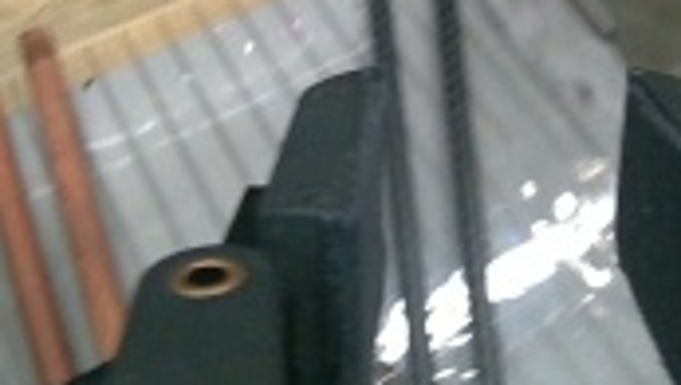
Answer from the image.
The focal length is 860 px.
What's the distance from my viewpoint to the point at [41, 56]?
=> About 0.230m
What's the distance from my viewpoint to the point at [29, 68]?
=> About 0.229m
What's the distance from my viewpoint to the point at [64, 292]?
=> About 0.203m
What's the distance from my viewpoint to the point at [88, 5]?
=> About 0.226m
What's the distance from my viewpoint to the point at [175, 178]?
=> About 0.214m
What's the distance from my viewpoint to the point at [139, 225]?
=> About 0.209m
